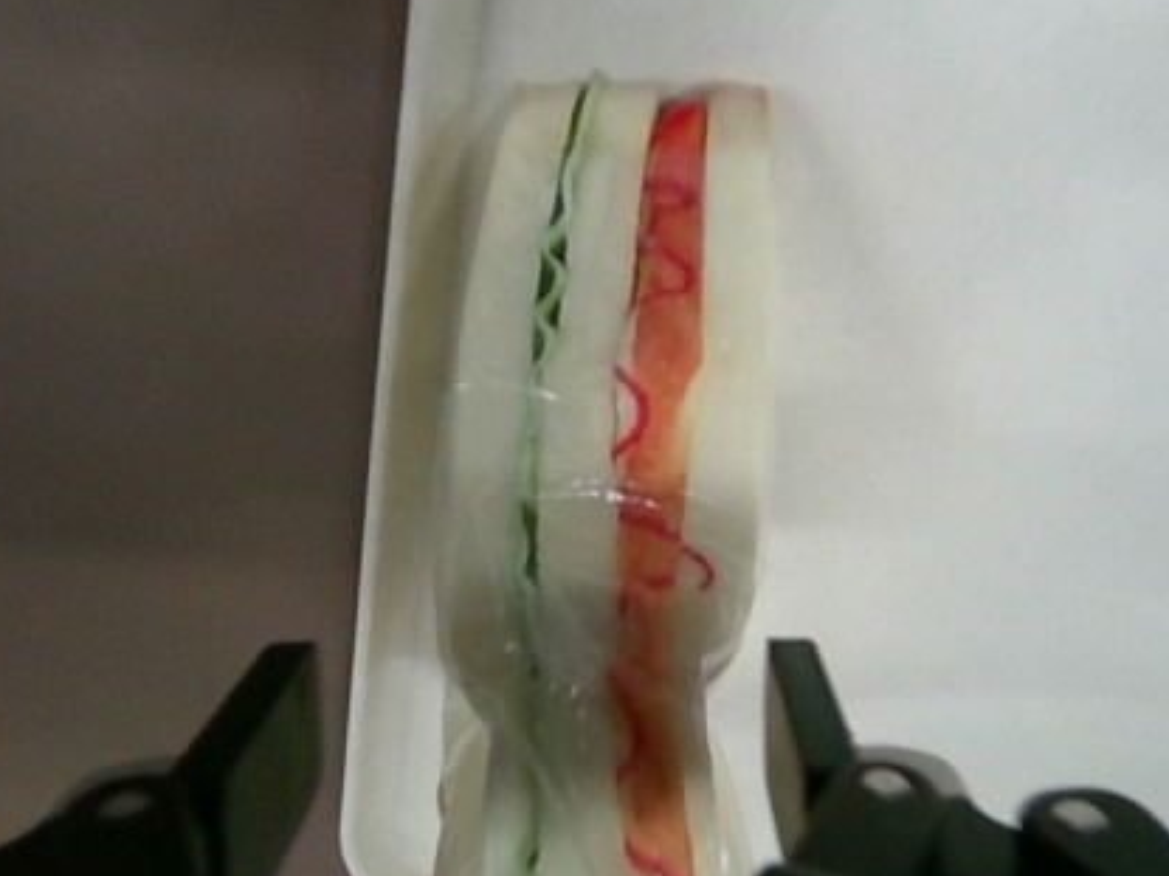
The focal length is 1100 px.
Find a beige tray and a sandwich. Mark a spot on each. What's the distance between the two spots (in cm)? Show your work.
Beige tray: pixel (1136, 302), depth ~ 21.9 cm
Sandwich: pixel (615, 412), depth ~ 15.7 cm
Offset in the image plane ~ 10.1 cm
Depth offset = 21.9 - 15.7 = 6.2 cm
Distance = sqrt(offset in the image plane**2 + depth offset**2) = sqrt(10.1**2 + 6.2**2) = 11.9 cm
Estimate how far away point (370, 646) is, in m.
0.246
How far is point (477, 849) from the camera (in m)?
0.156
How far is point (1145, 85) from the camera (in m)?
0.204
